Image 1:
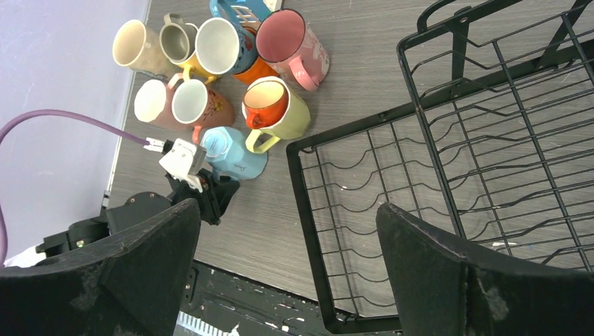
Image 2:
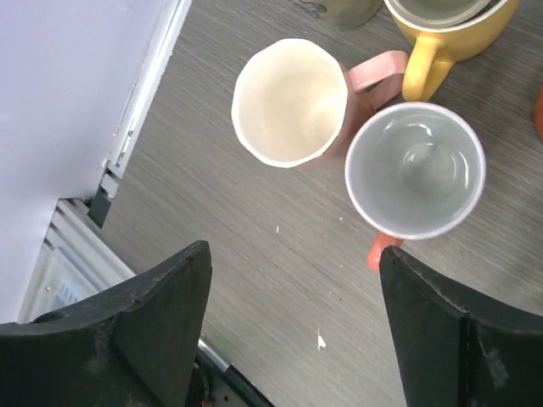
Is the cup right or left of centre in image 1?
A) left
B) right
A
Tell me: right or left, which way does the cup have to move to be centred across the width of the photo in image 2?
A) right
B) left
B
